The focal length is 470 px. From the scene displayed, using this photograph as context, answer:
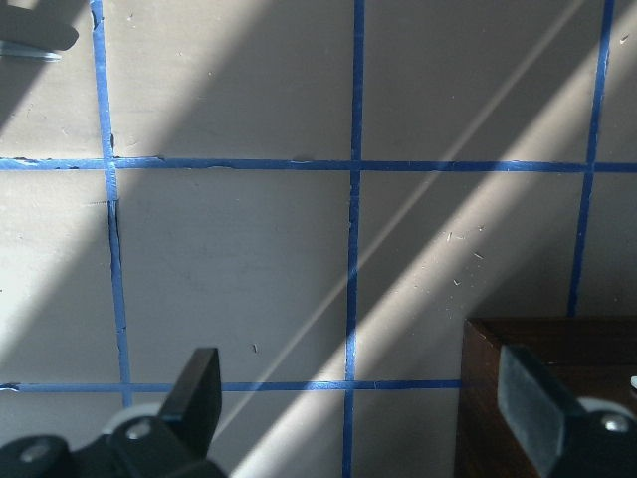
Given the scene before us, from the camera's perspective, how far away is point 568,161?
47.3 centimetres

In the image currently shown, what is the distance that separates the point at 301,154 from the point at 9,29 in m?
0.284

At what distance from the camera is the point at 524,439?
121mm

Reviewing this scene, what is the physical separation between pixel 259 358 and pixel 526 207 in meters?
0.319

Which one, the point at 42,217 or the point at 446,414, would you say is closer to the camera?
the point at 42,217

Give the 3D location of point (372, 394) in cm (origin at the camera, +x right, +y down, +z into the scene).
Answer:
(5.0, 17.2, 51.1)

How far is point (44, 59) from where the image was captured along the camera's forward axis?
421mm

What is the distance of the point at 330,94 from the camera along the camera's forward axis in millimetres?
445

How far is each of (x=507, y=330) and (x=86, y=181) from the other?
436mm

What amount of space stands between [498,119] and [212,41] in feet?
0.932

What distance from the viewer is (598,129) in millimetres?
469

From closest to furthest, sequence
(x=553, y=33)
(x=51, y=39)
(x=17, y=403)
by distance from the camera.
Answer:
(x=51, y=39) → (x=553, y=33) → (x=17, y=403)

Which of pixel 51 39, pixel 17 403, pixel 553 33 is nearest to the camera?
pixel 51 39

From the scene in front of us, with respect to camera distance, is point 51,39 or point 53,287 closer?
point 51,39

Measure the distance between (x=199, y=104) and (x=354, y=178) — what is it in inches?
6.46

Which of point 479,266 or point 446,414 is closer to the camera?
point 479,266

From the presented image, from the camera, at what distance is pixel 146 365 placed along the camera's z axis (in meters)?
0.487

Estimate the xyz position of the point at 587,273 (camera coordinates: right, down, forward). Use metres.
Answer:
(0.280, 0.038, 0.499)

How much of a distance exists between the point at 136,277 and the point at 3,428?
0.735 feet

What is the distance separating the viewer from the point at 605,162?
47.6cm

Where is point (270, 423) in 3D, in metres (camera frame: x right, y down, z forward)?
(-0.062, 0.204, 0.510)

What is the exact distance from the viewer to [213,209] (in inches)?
18.10

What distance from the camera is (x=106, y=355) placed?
0.482 m
